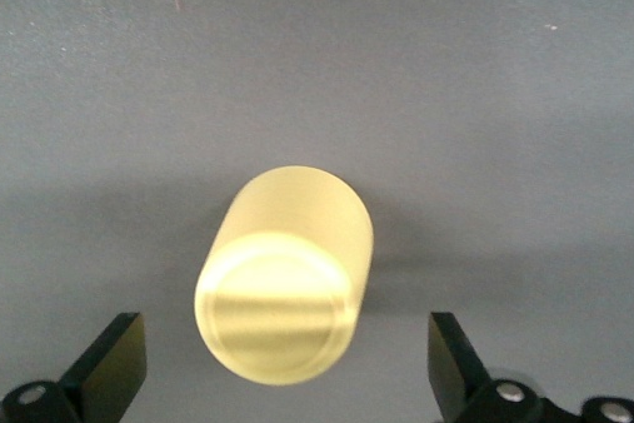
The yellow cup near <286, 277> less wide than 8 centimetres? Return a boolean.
true

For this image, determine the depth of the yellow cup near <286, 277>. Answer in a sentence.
The range from the camera to the yellow cup near <286, 277> is 16.0 centimetres.

